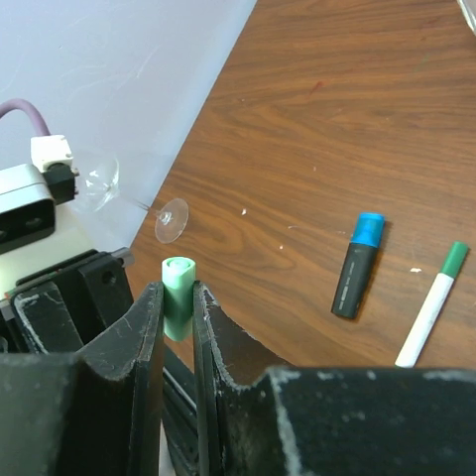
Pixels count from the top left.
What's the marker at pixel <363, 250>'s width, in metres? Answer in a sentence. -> A gripper closing on the marker at pixel <363, 250> needs an opening of about 0.026 m.
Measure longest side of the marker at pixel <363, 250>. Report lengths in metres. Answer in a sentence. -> The maximum extent of the marker at pixel <363, 250> is roughly 0.104 m.
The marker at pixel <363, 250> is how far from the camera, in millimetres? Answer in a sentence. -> Along the camera's viewing axis, the marker at pixel <363, 250> is 373 mm out.
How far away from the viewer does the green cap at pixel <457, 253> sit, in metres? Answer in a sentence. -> The green cap at pixel <457, 253> appears at a camera distance of 0.322 m.
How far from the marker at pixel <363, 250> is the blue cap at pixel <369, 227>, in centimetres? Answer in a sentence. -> Measured in 3D, the distance from the blue cap at pixel <369, 227> to the marker at pixel <363, 250> is 2.3 cm.
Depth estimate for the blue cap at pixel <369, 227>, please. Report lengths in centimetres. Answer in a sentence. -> In this image, the depth of the blue cap at pixel <369, 227> is roughly 37.6 cm.
